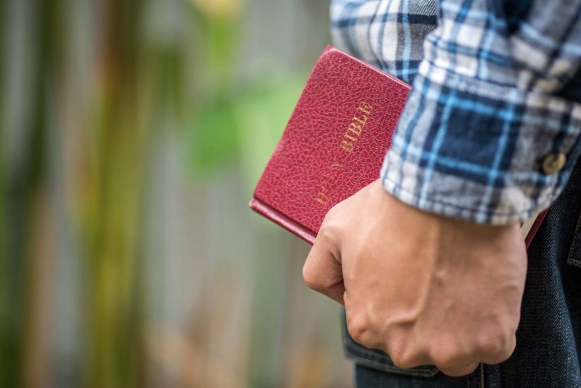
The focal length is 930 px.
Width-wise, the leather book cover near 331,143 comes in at 9.5 centimetres.
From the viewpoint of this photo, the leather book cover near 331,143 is 48.5 centimetres away.
